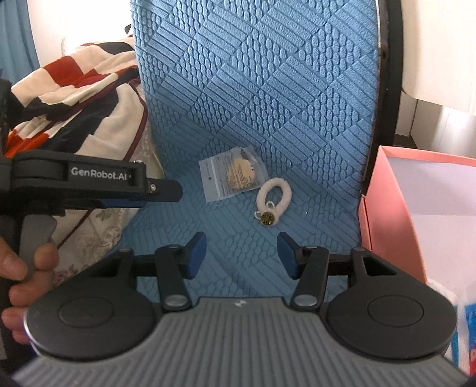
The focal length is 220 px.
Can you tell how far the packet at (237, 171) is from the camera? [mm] roughly 355 mm
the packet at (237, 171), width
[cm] roughly 7.4 cm
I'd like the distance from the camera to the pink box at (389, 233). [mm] roughly 177 mm
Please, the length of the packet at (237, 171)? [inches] roughly 4.3 in
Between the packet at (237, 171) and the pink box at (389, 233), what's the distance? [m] roughly 0.244 m
